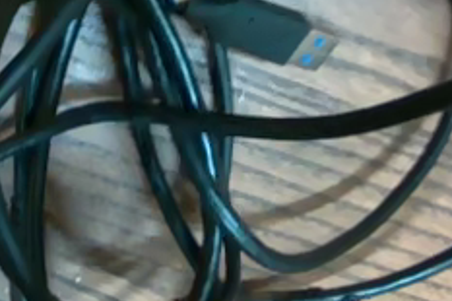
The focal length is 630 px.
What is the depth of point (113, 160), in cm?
17.2
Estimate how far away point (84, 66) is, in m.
0.166
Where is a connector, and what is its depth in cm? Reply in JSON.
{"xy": [260, 30], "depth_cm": 16.9}
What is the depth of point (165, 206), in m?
0.175
